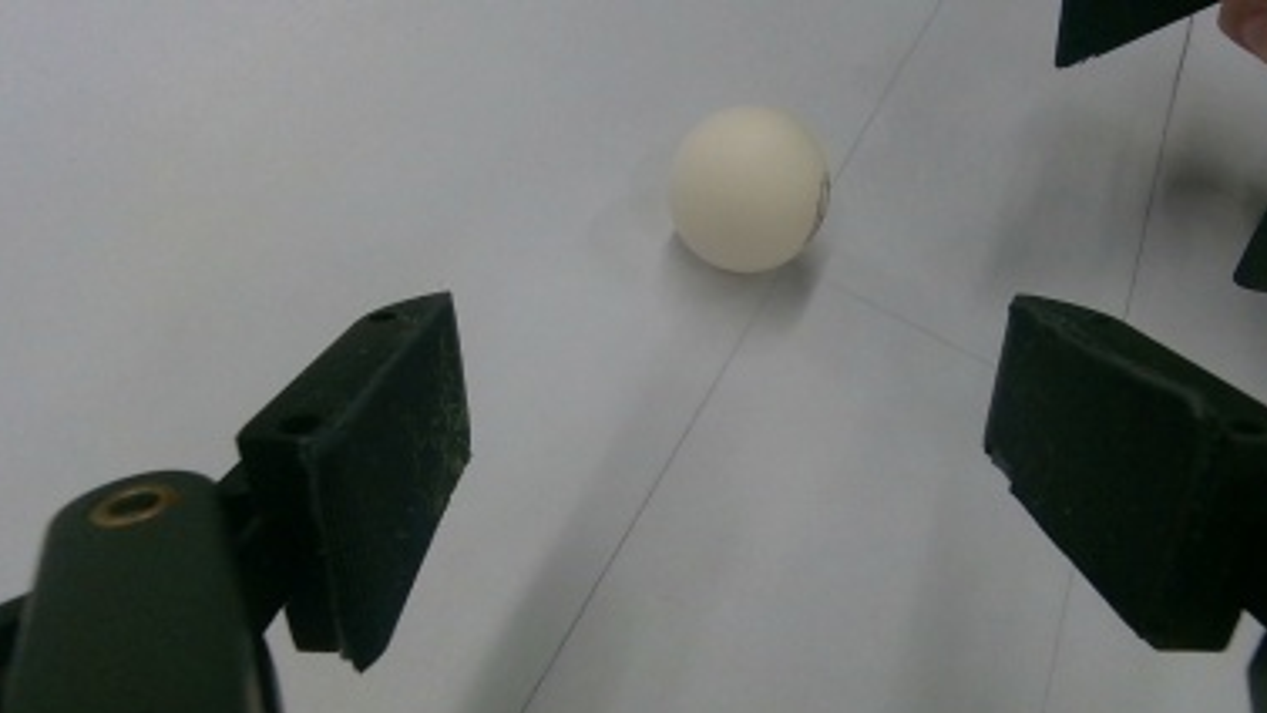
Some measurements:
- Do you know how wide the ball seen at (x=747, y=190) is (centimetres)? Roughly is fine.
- I'd put it at 4 centimetres.
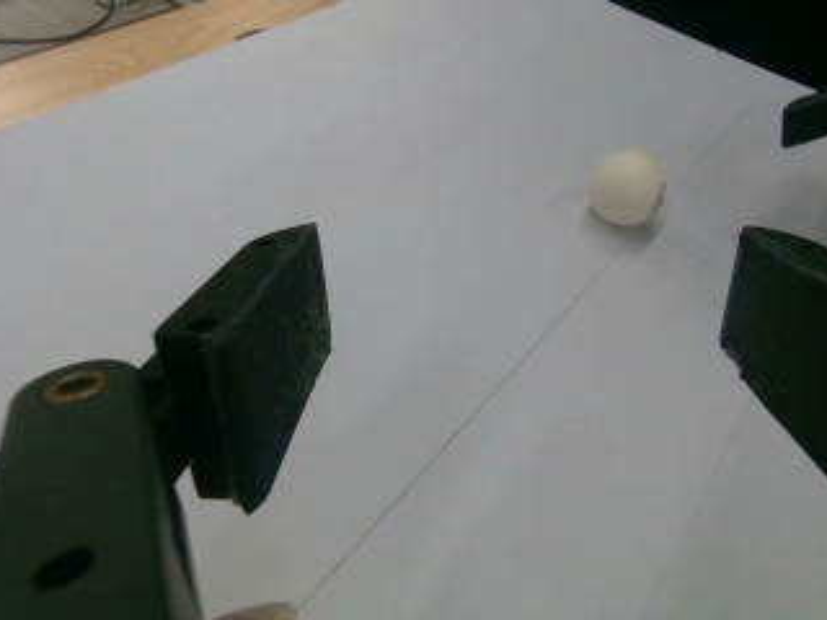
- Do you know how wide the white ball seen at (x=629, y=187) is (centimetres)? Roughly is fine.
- I'd put it at 4 centimetres.
